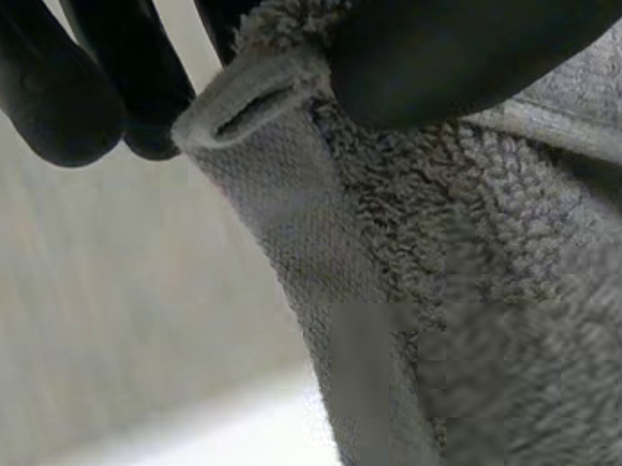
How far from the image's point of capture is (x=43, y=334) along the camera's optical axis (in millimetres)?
563

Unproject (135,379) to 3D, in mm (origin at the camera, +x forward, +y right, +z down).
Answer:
(596, -147, 122)

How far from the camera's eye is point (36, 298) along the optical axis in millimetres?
556

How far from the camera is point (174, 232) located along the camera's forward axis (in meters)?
0.586

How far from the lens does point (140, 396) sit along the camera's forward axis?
1.970 ft

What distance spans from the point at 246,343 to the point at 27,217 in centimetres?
21.4

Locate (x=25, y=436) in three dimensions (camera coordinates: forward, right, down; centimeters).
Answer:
(57.3, -23.0, 16.4)

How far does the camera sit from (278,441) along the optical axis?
54.7 cm

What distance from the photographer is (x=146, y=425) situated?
23.83 inches

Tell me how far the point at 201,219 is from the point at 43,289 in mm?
138

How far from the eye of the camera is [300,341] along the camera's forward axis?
0.646m

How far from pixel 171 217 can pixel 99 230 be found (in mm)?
59

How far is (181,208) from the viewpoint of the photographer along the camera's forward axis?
1.915 ft

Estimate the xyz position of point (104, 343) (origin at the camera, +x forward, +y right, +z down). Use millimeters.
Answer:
(582, -170, 90)

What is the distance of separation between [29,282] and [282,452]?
23.6cm

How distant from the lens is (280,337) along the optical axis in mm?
637
